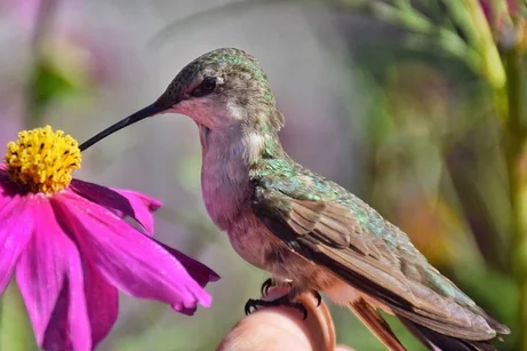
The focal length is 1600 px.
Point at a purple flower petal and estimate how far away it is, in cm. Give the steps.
Position in the image: (127, 254)
Edge pixels: (52, 200), (208, 305)
Apparent size = sqrt((208 - 52)^2 + (305 - 200)^2) = 188 px
Physical size: about 3.3 cm
Distance from the camera = focal length * physical size / apparent size = 1600 * 3.3 / 188 = 28.1 cm
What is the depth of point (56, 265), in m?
0.27
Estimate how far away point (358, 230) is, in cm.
33.6
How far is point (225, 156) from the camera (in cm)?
33.8
